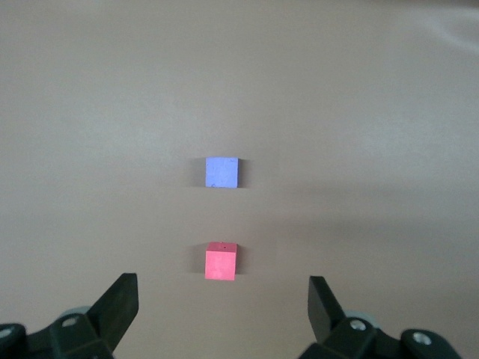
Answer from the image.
By how much, and which way, is the pinkish-red cube seen at (221, 262) off to the side of the gripper? Left by 0.032 meters
Give the end-effector-frame move to the purple-blue cube seen at (222, 172), all three parts. Left by 0.028 meters / up by 0.047 meters / forward by 0.406 meters
The pinkish-red cube seen at (221, 262) — how far ahead of the fingertips along the approach axis? 0.409 meters
